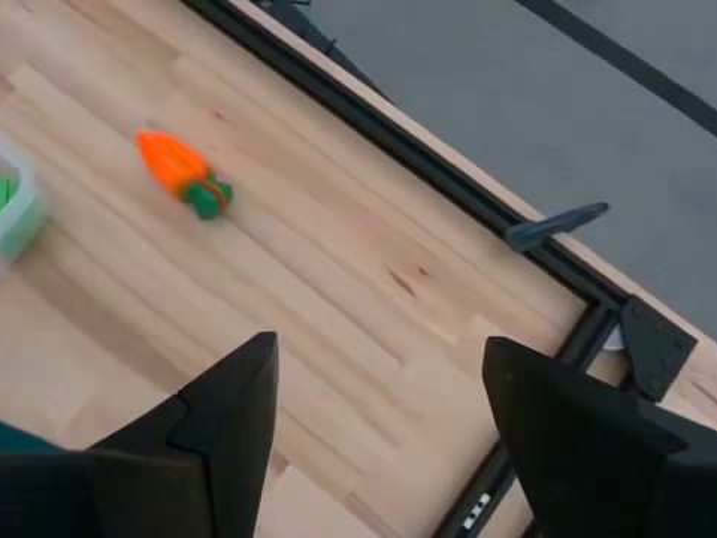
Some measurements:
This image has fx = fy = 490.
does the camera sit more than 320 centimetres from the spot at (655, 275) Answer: nope
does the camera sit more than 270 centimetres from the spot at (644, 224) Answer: nope
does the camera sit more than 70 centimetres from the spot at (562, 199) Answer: yep
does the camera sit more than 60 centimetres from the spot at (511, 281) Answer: nope
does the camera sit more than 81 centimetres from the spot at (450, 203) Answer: nope
